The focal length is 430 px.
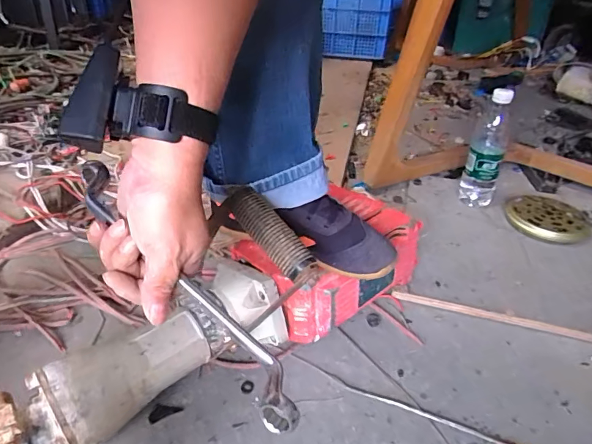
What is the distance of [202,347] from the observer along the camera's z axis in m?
0.486

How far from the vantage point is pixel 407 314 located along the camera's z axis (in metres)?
0.643

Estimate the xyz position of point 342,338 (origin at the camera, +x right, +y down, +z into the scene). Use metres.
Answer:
(0.064, 0.161, 0.599)

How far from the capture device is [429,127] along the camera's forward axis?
1.400 metres

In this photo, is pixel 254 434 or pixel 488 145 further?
pixel 488 145

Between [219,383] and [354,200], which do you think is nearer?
[219,383]

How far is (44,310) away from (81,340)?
0.086 meters

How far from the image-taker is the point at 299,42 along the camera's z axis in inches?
16.28

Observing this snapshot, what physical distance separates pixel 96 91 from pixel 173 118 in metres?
0.061

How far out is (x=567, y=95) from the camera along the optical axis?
184.0cm

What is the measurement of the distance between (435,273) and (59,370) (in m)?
0.544

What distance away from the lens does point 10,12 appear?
2.284m

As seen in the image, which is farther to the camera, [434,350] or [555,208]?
[555,208]

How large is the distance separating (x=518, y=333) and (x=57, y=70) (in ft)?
5.860

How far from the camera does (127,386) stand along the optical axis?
43.0 centimetres

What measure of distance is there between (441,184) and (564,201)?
0.837ft

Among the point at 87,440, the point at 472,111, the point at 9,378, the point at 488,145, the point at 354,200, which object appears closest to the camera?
the point at 87,440

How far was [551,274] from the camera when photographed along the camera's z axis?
71.9cm

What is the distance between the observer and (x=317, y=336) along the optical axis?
1.857ft

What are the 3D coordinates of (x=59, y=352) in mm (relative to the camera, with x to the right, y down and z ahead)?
(-308, 170, 557)

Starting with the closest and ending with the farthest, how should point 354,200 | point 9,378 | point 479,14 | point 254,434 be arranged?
point 254,434, point 9,378, point 354,200, point 479,14

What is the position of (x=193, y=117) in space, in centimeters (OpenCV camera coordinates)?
(-6.8, -7.0, 28.5)

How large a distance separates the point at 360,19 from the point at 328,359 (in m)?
1.925
